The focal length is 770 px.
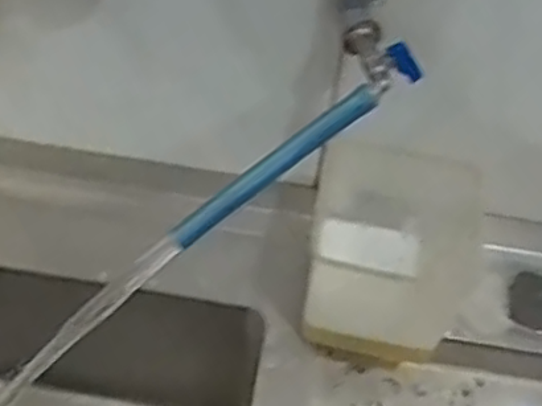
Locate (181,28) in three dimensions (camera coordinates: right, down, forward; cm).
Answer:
(-7.7, -15.1, 67.1)

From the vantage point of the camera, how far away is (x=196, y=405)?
93.1 cm

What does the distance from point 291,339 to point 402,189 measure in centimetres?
17.8

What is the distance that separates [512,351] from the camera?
0.768 metres

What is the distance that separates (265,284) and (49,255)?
0.296 meters

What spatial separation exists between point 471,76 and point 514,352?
289mm

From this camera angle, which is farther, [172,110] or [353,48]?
[172,110]

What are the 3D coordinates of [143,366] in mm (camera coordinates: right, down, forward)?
(-150, 193, 909)

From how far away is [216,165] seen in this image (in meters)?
0.764

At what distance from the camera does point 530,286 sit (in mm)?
756

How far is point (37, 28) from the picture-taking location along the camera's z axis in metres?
0.696

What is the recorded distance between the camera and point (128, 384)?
91.7 cm

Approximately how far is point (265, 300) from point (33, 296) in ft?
0.961

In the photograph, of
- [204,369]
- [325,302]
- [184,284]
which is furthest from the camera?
[204,369]

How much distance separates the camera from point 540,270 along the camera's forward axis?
0.792 metres

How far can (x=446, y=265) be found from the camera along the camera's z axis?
0.752 meters

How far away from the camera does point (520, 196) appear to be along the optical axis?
89.5cm

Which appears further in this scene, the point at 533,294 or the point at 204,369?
the point at 204,369

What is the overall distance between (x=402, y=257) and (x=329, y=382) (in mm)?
143

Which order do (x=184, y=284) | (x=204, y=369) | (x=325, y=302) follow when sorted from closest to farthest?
(x=325, y=302) → (x=184, y=284) → (x=204, y=369)

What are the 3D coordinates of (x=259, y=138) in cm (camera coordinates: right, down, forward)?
(-1.1, -6.2, 73.7)

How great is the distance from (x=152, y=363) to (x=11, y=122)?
1.039 feet

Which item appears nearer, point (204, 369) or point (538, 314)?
point (538, 314)
